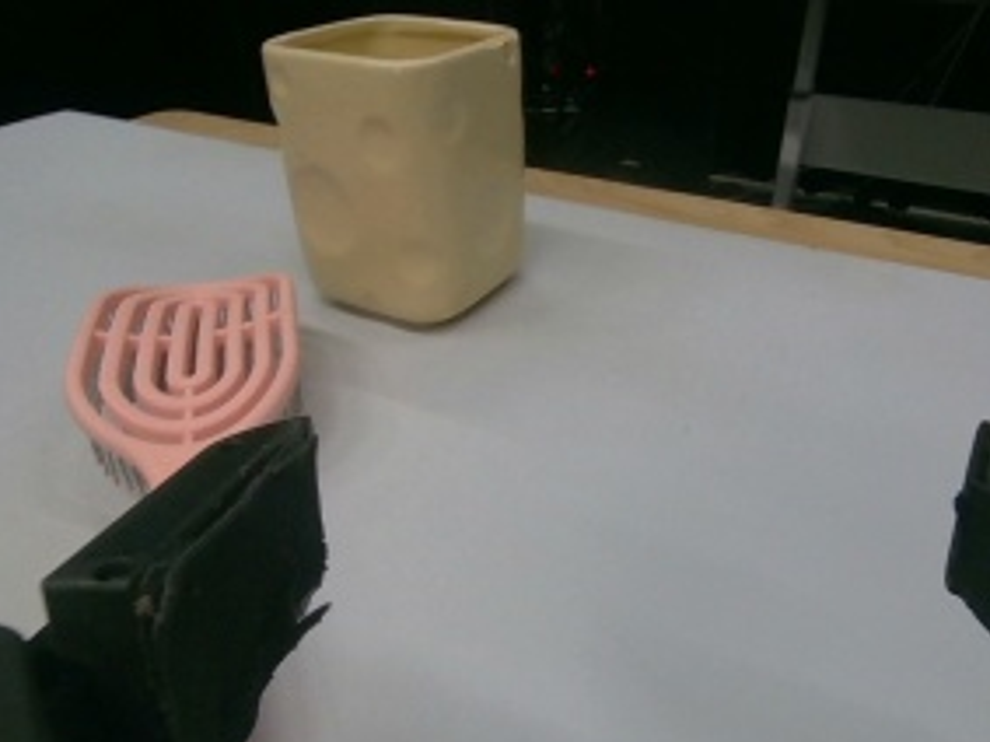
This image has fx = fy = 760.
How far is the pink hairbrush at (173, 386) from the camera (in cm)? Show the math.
Actual size ≈ 6.9 cm
Edges: (67, 397), (294, 374)
Apparent size = sqrt((294 - 67)^2 + (397 - 374)^2) = 228 px
Distance = focal length * actual size / apparent size = 760 * 6.9 / 228 = 23.0 cm
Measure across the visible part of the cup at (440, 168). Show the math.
Actual size ≈ 9.8 cm
Edges: (289, 174), (523, 165)
Apparent size = sqrt((523 - 289)^2 + (174 - 165)^2) = 234 px
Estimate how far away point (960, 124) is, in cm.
142.4
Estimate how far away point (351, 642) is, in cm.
20.4
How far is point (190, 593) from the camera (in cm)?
6.6
